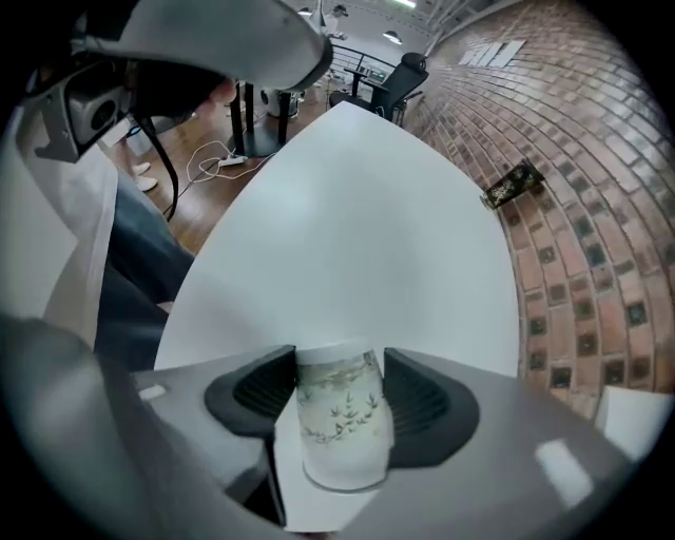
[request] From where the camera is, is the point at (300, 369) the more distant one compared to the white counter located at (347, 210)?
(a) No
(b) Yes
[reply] a
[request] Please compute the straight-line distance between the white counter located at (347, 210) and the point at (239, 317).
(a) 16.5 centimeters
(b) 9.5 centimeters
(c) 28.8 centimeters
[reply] a
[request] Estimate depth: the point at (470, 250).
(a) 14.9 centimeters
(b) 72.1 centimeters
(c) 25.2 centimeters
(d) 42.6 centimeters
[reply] c
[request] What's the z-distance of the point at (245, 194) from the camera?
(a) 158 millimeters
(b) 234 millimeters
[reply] a
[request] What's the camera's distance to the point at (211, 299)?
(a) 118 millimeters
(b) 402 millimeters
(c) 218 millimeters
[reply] a
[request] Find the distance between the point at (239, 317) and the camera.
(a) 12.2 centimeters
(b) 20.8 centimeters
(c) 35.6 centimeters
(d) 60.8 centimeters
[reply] a
